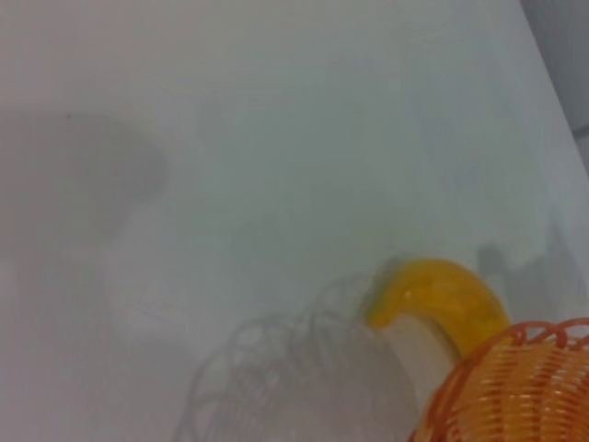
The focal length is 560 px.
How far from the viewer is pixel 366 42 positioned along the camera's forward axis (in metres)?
0.430

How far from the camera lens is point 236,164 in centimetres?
29.3

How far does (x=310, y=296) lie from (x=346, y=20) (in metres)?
0.226

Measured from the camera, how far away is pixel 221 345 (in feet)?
0.817

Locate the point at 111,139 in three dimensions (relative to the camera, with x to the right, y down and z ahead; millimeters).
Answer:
(-76, -36, 244)

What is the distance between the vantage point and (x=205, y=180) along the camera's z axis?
27.4cm

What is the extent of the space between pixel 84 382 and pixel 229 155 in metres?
0.135

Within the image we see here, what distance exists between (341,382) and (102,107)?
0.590 ft

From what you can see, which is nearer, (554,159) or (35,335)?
(35,335)

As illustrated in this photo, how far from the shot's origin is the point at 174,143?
0.879 feet

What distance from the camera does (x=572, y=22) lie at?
726 millimetres

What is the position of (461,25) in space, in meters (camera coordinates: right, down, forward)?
(0.177, -0.203, 0.578)

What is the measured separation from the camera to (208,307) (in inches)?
9.88

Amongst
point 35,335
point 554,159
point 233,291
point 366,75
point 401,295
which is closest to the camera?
point 35,335

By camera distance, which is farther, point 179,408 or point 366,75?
point 366,75

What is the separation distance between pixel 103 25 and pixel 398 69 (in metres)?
0.259

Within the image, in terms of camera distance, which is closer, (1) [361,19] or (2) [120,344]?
(2) [120,344]

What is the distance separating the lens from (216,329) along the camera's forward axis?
9.86 inches

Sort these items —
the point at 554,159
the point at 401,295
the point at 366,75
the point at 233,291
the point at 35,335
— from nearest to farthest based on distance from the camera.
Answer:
the point at 35,335 → the point at 233,291 → the point at 401,295 → the point at 366,75 → the point at 554,159

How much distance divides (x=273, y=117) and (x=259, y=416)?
0.166m

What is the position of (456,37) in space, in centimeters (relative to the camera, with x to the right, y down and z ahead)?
(16.5, -18.4, 55.8)

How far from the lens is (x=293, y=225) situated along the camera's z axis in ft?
1.010

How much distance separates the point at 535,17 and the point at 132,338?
0.735m
